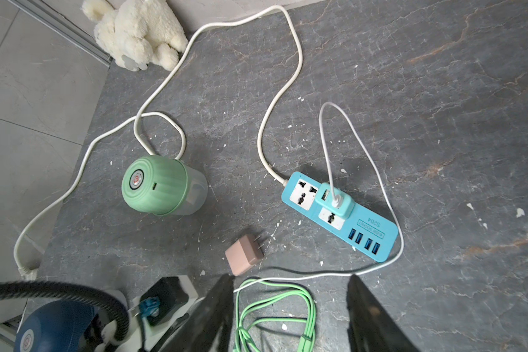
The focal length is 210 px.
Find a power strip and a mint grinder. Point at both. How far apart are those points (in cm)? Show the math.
Power strip: pixel (367, 232), depth ≈ 26.8 cm
Mint grinder: pixel (154, 186), depth ≈ 30.2 cm
Offset across the image ≈ 29.5 cm
Depth offset = 30.2 − 26.8 = 3.4 cm
Straight-line distance = √(offset across the image² + depth offset²) = √(29.5² + 3.4²) = 29.7 cm
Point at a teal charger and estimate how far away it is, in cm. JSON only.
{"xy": [338, 202], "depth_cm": 23.1}
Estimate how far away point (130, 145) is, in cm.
51.5
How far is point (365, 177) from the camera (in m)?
0.317
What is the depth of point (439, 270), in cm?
25.9
